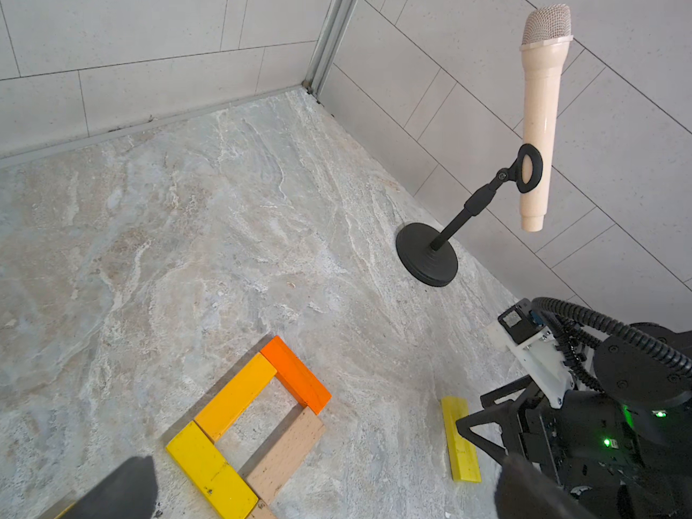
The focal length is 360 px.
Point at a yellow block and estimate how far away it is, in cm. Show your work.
Pixel: (217, 480)
Endpoints: (178, 434), (246, 516)
Size in pixels = √((246 - 178)² + (516 - 434)²) = 107 px
Real size ≈ 8.9 cm
Depth = focal length × real size / size in pixels = 360 × 8.9 / 107 = 29.9 cm
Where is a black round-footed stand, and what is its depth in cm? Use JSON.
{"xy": [428, 257], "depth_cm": 58.0}
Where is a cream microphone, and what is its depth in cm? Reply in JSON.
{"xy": [549, 31], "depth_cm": 36.8}
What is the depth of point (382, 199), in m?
0.638
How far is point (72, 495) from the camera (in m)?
0.281
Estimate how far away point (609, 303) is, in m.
0.610
